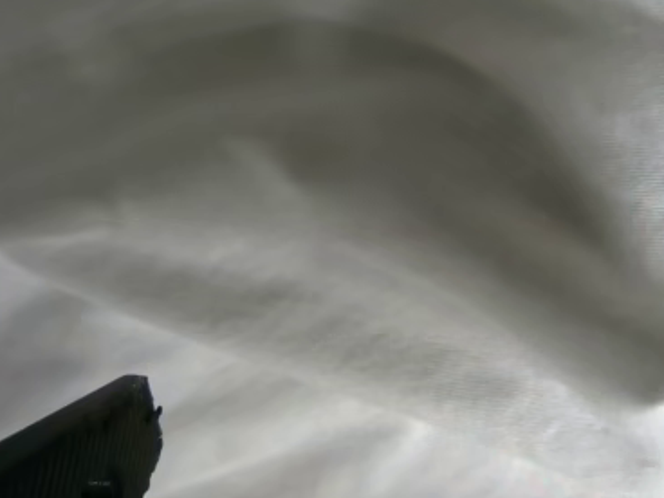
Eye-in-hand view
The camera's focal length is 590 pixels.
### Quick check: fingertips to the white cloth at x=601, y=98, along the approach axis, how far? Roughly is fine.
4 centimeters forward.

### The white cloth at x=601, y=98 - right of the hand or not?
Yep.

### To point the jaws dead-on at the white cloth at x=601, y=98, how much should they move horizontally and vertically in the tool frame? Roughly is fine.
3 centimeters right, 4 centimeters up.

